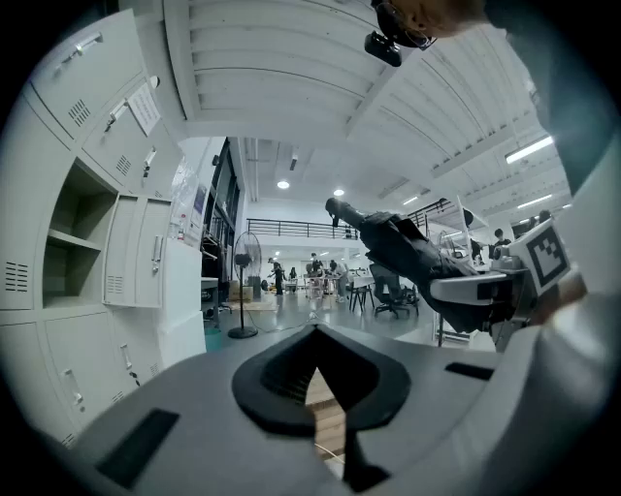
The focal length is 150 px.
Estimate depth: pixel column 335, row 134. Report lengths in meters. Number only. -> 1.560
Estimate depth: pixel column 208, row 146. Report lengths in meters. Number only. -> 1.792
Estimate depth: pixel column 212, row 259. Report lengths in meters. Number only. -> 2.004
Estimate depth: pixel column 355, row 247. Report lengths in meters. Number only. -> 4.756
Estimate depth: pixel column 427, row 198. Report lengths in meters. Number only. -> 4.682
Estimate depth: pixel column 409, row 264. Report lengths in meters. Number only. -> 0.173
